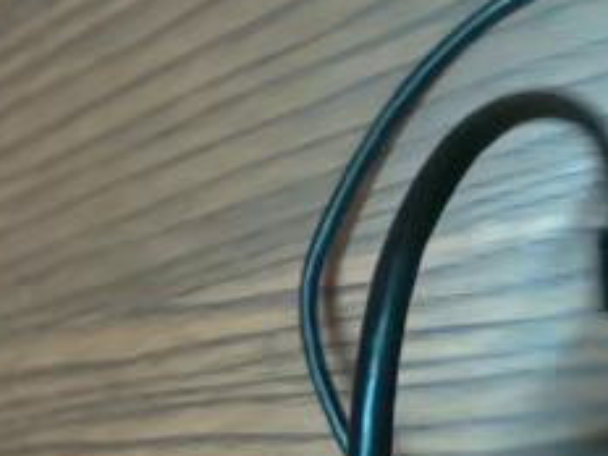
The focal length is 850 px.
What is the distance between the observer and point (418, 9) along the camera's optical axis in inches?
7.97

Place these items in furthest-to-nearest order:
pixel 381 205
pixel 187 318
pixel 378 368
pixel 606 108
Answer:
pixel 187 318, pixel 381 205, pixel 606 108, pixel 378 368

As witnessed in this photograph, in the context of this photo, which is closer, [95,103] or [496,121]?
[496,121]

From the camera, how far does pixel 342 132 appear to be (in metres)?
0.21

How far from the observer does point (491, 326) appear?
19.5 cm

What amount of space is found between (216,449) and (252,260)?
5.1cm

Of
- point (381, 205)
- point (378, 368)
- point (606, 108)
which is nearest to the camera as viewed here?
point (378, 368)

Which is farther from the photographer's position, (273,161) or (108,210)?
(108,210)

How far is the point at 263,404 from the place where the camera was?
0.22 m

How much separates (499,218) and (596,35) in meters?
0.05

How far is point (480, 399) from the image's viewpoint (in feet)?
0.64

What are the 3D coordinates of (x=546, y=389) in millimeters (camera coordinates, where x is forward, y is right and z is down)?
(189, 56, 37)

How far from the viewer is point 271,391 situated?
219 mm

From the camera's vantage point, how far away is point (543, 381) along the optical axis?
0.19 metres

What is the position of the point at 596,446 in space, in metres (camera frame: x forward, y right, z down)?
(0.184, 0.066, 0.049)

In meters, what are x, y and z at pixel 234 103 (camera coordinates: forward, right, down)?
(0.223, -0.017, -0.032)

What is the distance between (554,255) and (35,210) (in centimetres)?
14.7

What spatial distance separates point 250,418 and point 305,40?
97 mm

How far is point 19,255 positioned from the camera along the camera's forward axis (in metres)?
0.25

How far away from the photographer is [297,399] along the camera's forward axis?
216 mm

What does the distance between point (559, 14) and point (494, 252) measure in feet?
0.18

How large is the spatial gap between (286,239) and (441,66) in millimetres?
58
